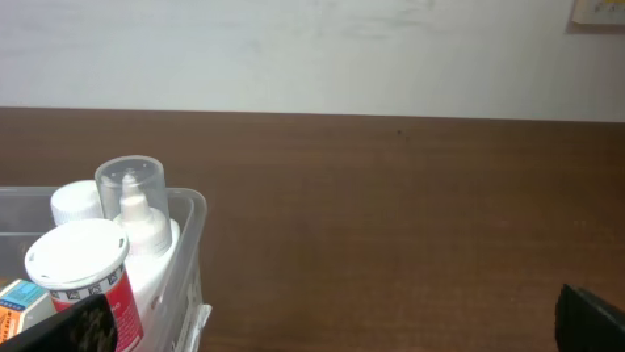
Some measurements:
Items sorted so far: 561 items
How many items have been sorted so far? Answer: 561 items
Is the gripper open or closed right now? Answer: The gripper is open, with its two dark fingers far apart.
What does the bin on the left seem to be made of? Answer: It seems to be made of clear plastic.
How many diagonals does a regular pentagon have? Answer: A regular pentagon has five diagonals.
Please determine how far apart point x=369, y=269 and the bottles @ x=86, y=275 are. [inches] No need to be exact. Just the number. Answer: 9
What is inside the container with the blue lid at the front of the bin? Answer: Its lid is white, not blue, and the contents can't be seen.
